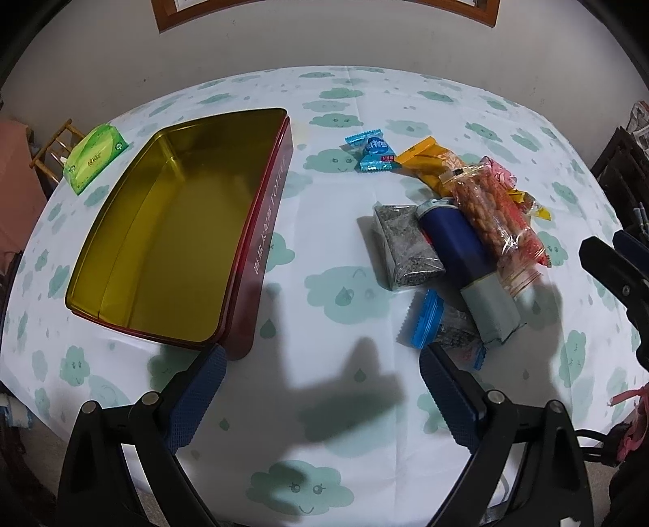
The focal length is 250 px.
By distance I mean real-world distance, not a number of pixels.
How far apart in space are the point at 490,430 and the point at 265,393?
13.7 centimetres

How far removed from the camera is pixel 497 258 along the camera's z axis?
161 millimetres

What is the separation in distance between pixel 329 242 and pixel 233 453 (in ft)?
0.574

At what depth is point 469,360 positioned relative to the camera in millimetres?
150

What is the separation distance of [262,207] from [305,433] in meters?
0.155

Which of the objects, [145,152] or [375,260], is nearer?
[375,260]

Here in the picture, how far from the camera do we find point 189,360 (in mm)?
158

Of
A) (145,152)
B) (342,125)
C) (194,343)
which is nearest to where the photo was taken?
(194,343)

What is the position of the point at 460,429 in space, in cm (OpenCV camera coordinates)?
(4.5, 5.1, 6.1)

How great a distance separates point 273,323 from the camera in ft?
0.562

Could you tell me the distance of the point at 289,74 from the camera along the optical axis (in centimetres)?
38.1

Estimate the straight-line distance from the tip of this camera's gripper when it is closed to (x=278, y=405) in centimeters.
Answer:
6.0

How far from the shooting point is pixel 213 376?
8.8cm

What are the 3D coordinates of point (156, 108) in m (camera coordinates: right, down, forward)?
(-0.382, -0.382, 0.379)

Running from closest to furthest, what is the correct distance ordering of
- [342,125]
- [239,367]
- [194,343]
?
[194,343] → [239,367] → [342,125]

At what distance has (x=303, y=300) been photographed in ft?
0.584

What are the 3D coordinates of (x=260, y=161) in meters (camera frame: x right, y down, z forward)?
(-0.069, -0.125, 0.248)

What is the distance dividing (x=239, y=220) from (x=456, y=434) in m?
0.219

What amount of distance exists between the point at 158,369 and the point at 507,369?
0.891 feet

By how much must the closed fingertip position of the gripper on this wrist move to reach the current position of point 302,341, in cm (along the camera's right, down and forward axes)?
(-1.4, 1.0, 3.5)

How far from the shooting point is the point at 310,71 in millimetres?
388

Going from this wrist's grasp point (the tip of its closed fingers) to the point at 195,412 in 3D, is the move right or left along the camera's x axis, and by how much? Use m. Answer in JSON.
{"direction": "left", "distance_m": 0.045}

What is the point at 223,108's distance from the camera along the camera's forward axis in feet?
1.058

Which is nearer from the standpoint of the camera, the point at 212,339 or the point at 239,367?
the point at 212,339

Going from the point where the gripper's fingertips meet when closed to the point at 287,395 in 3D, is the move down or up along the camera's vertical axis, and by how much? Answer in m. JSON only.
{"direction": "down", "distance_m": 0.044}

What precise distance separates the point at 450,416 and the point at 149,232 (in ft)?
0.938

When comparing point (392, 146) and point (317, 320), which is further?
point (392, 146)
